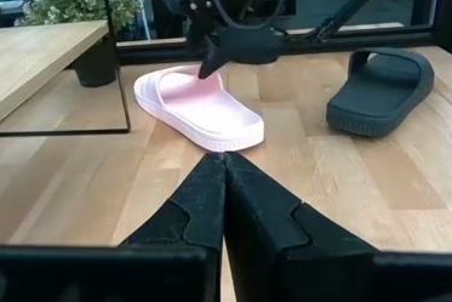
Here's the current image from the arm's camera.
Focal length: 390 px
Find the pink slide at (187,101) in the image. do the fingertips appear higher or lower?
The fingertips are lower in the image.
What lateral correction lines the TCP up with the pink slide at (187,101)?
Something like 1 centimetre to the left.
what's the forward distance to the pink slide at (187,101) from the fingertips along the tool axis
Around 40 centimetres forward.
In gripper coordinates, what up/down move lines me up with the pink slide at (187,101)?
Move 12 centimetres down.
